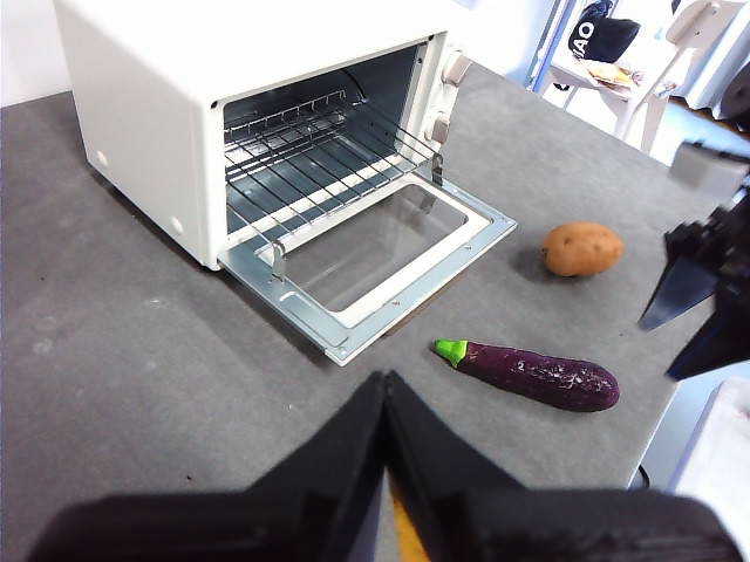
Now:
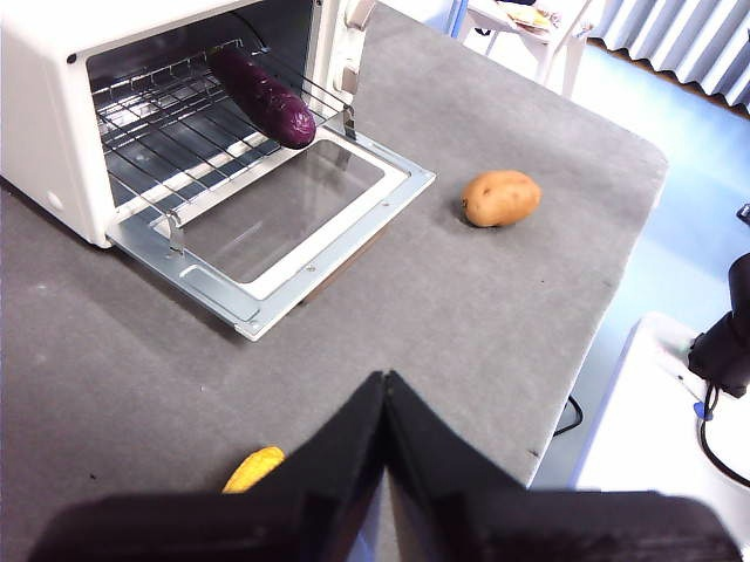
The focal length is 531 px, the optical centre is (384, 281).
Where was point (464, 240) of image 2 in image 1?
[542, 288]
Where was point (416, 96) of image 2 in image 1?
[499, 147]
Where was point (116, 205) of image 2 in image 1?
[228, 232]
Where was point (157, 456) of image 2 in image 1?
[247, 465]
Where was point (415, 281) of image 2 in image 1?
[492, 324]
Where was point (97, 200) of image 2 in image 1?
[215, 227]
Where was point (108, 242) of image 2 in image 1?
[218, 266]
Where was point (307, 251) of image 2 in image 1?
[393, 286]
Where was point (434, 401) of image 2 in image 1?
[507, 443]
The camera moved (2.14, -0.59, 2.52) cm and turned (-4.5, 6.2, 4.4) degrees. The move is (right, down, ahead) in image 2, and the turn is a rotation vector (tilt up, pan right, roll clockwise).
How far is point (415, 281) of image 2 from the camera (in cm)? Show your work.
Same point in image 1: (492, 324)
Lens distortion: small
Without the rotation = (492, 324) rotated by (4.5, -6.2, -4.4) degrees = (434, 276)
Disparity in x = 434 - 415 = 19 px
Pixels from centre = 434 - 384 = 50 px
Depth = (focal length * move right - pixels from centre * move ahead) / disparity = (531 * 2.14 - 50 * 2.52) / 19 = (1136.34 - 126) / 19 = 1010.34 / 19 = 53.2 cm
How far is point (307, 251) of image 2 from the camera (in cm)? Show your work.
Same point in image 1: (393, 286)
Lens distortion: small
Without the rotation = (393, 286) rotated by (4.5, -6.2, -4.4) degrees = (334, 246)
Disparity in x = 334 - 307 = 27 px
Pixels from centre = 334 - 384 = -50 px
Depth = (focal length * move right - pixels from centre * move ahead) / disparity = (531 * 2.14 - (-50) * 2.52) / 27 = (1136.34 - (-126)) / 27 = 1262.34 / 27 = 46.8 cm
